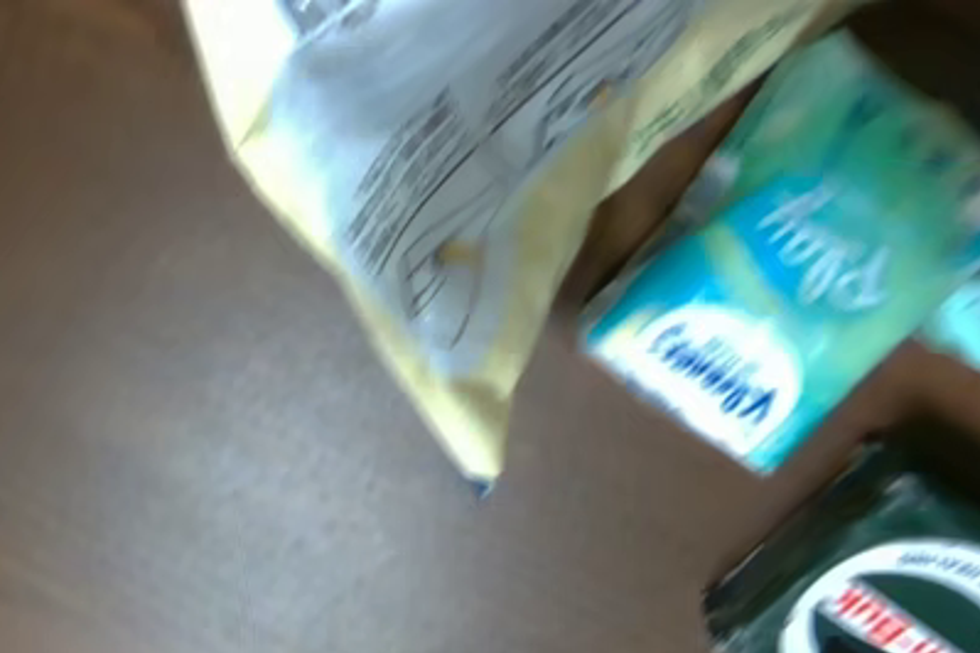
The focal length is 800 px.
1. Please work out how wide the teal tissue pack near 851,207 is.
About 5.1 cm
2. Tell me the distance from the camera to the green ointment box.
About 17.6 cm
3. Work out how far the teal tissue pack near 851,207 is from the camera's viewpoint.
About 14.7 cm
